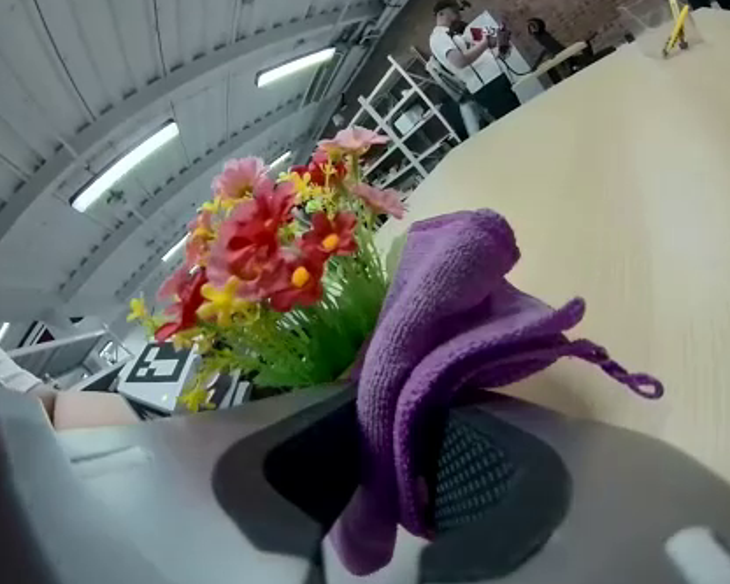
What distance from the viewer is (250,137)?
4.258 metres

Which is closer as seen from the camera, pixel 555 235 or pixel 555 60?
pixel 555 235

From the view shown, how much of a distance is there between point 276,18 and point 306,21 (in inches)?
20.46

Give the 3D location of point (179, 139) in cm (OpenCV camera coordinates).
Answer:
(-265.9, -200.6, 300.6)

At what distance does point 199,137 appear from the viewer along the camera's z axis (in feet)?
10.931

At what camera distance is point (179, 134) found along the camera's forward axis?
2.895m

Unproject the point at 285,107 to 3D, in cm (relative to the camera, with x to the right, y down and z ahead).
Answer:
(-168.7, -356.6, 446.4)

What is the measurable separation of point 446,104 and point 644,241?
4.161 m

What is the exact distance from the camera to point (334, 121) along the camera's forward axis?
199.64 inches

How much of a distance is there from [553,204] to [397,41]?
5129mm

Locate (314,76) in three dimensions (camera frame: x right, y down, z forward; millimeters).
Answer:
(-1050, -3931, 3973)

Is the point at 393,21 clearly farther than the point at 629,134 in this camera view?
Yes

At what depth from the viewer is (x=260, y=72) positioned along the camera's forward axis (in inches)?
97.10

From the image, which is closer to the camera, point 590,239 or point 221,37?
point 590,239

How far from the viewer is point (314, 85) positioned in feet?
13.483

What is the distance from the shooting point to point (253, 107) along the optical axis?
12.282 feet

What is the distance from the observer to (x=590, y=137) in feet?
0.884

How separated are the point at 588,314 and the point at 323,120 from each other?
6.383 m

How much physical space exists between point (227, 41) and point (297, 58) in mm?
961

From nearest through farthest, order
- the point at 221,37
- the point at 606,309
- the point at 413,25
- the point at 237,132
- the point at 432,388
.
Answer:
the point at 432,388, the point at 606,309, the point at 221,37, the point at 413,25, the point at 237,132

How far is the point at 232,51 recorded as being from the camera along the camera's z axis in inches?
82.50

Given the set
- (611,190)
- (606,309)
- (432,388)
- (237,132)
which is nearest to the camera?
(432,388)

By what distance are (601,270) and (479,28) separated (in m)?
3.713
